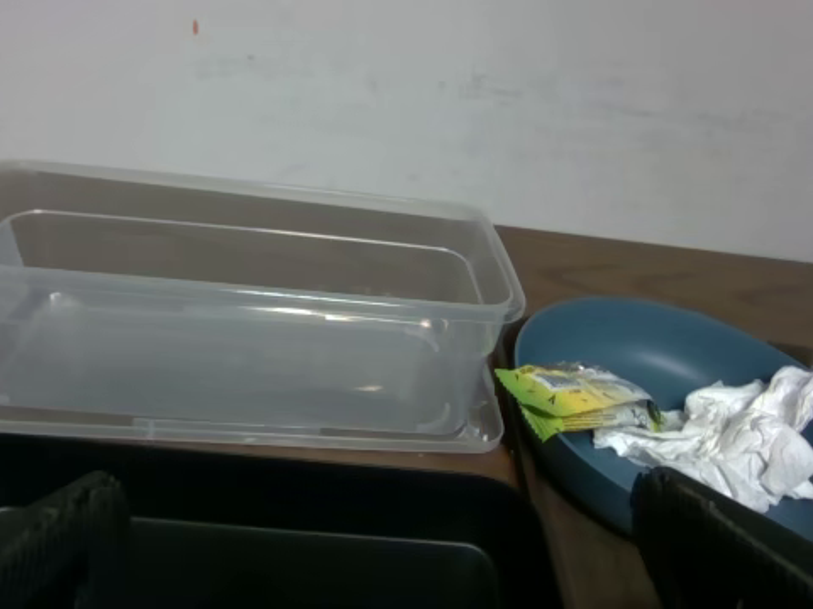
<question>Swiping the white tissue at (732, 442) away from the gripper: right or left, from the camera's view?</question>
<answer>Right</answer>
<question>In a list sorted by decreasing x-coordinate, would an object exactly at the image centre come before or after the black tray at (265, 532)?</question>
<answer>Before</answer>
